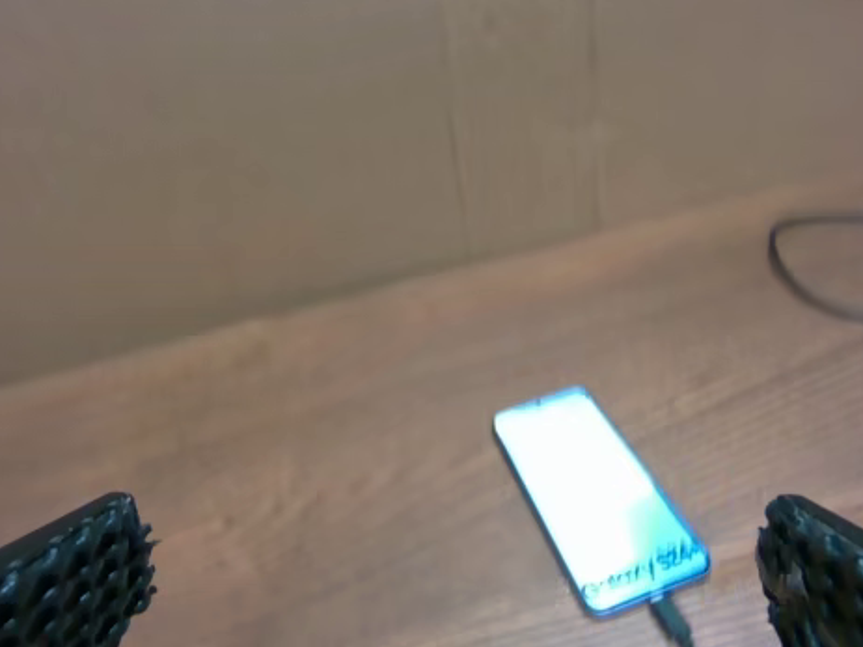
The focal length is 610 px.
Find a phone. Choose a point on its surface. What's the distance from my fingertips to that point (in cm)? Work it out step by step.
Where the fingertips would meet: at (431, 529), depth ≈ 9.5 cm
Phone: at (632, 554), depth ≈ 34.2 cm
Forward = object depth − fingertip depth = 34.2 − 9.5 = 24.7 cm
Right of the fingertips ≈ 11.1 cm
Down from the fingertips ≈ 10.2 cm
Total distance = √(forward² + right² + down²) = √(24.7² + 11.1² + 10.2²) = 28.9 cm
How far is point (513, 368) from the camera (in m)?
0.504
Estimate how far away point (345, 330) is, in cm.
58.9
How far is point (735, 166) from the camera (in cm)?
67.5
